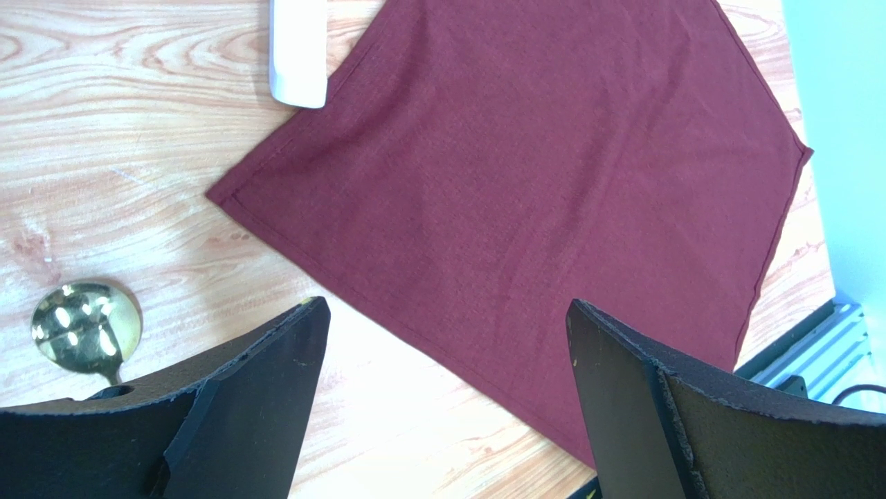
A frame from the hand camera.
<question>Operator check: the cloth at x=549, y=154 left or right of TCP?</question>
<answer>The cloth at x=549, y=154? right.</answer>
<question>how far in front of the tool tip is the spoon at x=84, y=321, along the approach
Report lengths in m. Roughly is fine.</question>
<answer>0.02 metres or so.</answer>
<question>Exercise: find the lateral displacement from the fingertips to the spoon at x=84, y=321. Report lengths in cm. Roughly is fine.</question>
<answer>Just about 16 centimetres left.</answer>
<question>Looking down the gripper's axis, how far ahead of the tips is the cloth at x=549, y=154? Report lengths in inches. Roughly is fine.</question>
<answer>Roughly 9 inches ahead of the tips.</answer>
